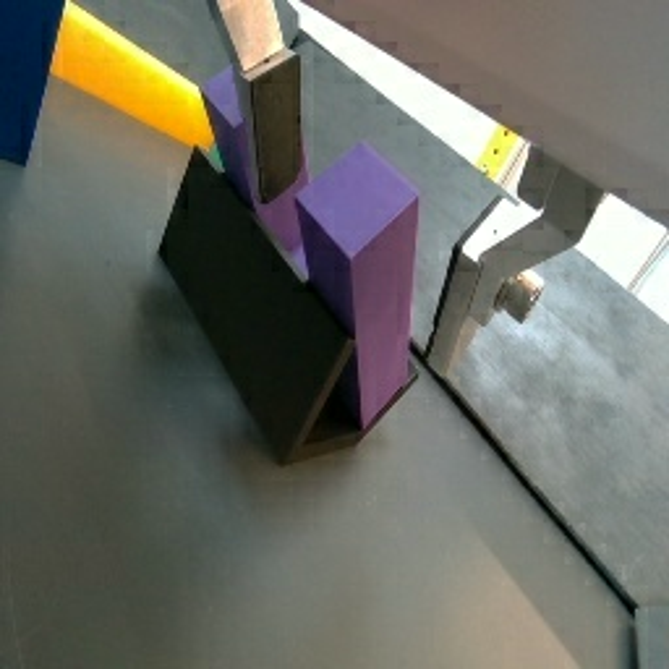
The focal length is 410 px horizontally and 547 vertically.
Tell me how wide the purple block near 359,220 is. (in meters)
0.036 m.
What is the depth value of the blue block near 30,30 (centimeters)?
17.4 cm.
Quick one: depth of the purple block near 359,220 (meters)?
0.131 m.
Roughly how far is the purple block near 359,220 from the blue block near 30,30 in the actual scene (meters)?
0.161 m.
